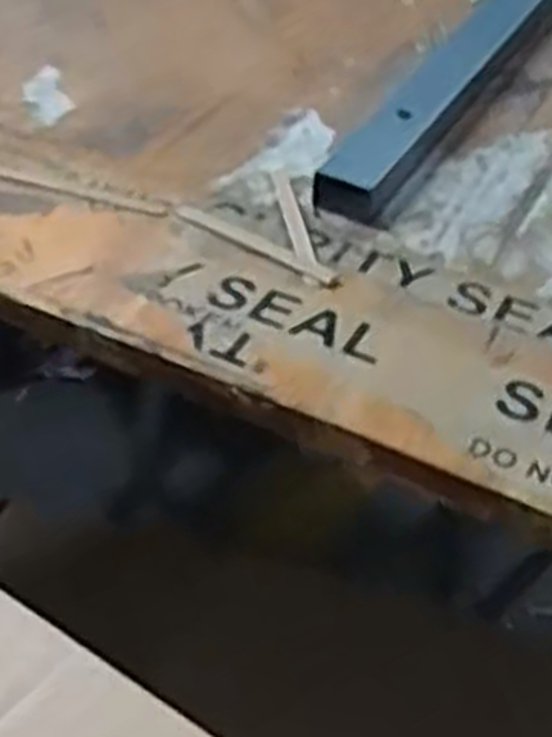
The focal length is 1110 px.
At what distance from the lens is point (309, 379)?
1.483ft

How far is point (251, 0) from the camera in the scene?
2.359ft

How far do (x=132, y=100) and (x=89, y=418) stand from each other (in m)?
0.999

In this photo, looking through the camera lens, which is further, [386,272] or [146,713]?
[386,272]

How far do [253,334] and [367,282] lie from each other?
6.3 cm

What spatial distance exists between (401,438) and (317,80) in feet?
0.976

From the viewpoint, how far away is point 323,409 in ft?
1.441

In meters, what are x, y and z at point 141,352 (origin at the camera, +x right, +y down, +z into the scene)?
(-0.055, -0.007, 0.467)

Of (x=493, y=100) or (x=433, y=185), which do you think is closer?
(x=433, y=185)

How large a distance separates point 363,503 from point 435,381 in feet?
2.902

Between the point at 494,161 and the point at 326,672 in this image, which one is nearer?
the point at 494,161

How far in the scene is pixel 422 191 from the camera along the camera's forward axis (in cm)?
55.5

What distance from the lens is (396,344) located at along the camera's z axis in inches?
18.42

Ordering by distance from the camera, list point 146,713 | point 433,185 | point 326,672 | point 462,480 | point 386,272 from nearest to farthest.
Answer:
point 146,713
point 462,480
point 386,272
point 433,185
point 326,672

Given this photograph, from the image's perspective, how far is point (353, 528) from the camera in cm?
131.8

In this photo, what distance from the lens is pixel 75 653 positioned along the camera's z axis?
37.3 centimetres

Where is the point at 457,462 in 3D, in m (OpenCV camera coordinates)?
(0.069, 0.035, 0.419)

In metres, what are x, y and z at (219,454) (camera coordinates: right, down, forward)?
(-0.070, 0.108, 1.423)

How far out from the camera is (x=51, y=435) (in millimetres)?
1588

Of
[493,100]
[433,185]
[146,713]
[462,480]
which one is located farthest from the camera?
[493,100]

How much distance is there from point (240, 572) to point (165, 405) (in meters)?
0.616

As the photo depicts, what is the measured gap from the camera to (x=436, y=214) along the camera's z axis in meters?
0.541

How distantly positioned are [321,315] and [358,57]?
0.855 ft
